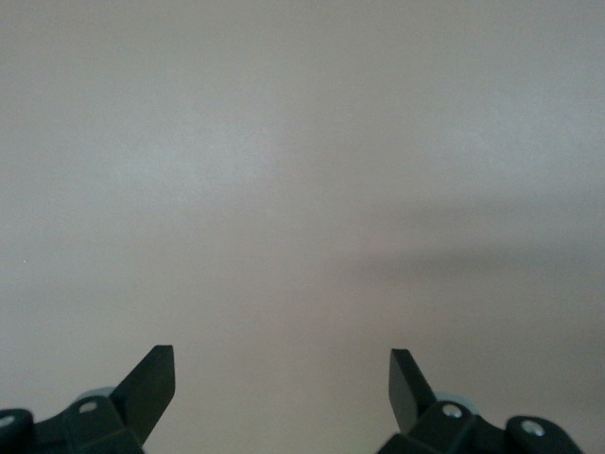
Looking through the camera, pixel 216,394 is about 64.8 cm away.
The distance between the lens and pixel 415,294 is 61.2 cm.
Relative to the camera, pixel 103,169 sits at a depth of 60.1 cm.
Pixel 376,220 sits 59.8 cm from the camera.
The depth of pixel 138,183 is 60.2 cm.
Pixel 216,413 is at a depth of 65.3 cm.
